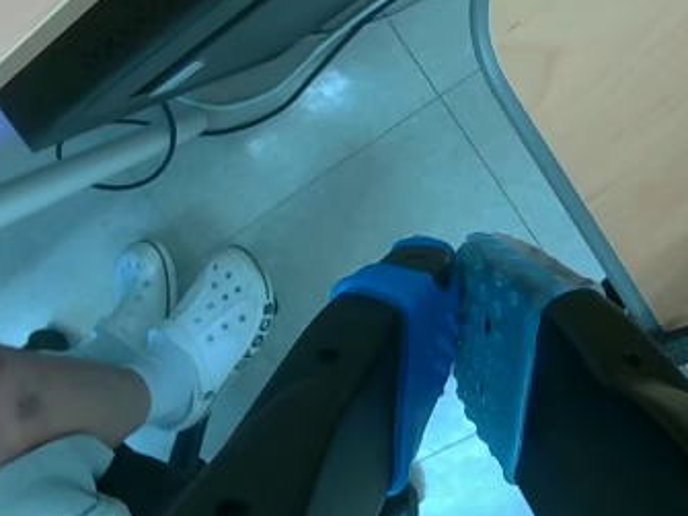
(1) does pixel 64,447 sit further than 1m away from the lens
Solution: No.
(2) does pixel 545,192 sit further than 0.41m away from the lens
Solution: Yes.
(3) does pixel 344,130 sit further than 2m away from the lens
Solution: No.
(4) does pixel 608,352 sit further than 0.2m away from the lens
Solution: No.
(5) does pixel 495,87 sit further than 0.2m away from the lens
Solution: Yes.
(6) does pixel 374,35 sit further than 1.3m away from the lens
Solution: No.
